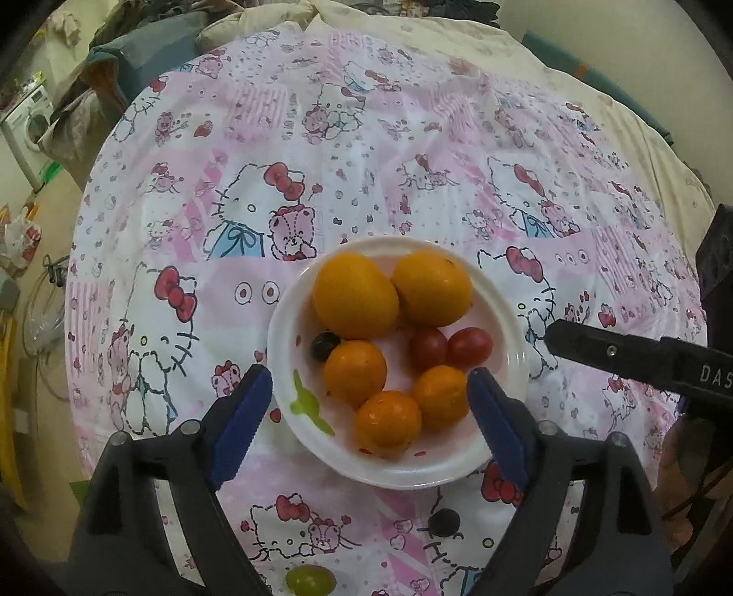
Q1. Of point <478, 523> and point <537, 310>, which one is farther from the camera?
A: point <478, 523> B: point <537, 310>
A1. B: point <537, 310>

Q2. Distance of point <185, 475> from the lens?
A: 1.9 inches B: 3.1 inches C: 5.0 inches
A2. A: 1.9 inches

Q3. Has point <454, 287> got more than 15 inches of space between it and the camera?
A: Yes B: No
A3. B: No

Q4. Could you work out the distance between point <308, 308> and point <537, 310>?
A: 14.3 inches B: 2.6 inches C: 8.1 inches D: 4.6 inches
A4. C: 8.1 inches

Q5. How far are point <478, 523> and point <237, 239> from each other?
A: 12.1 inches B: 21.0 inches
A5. A: 12.1 inches

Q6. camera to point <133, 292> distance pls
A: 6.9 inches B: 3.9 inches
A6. A: 6.9 inches

